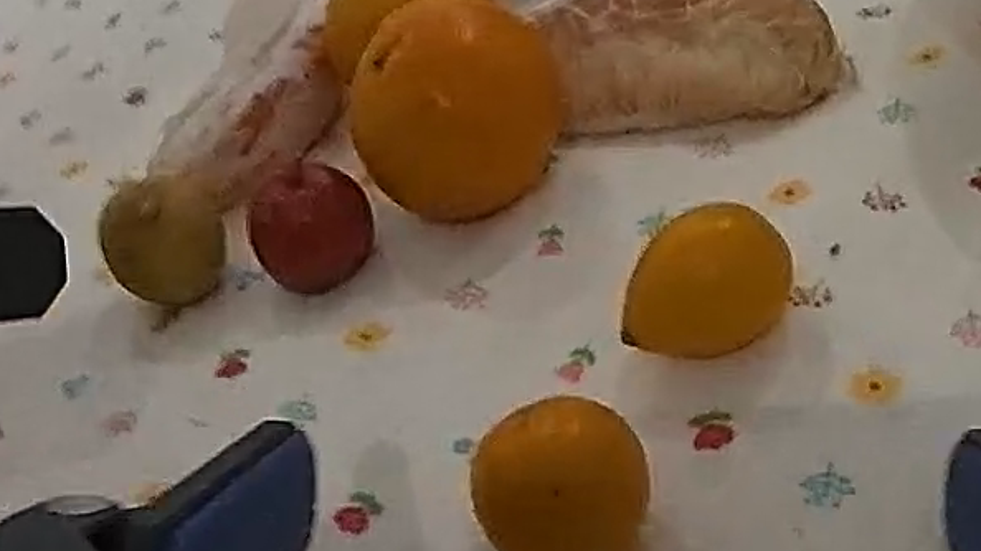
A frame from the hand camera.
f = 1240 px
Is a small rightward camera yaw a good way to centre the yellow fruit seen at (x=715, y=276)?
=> Yes.
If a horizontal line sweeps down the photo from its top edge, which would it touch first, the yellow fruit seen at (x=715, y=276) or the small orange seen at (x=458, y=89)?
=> The small orange.
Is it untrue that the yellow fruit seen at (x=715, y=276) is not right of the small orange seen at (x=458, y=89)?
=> Yes.
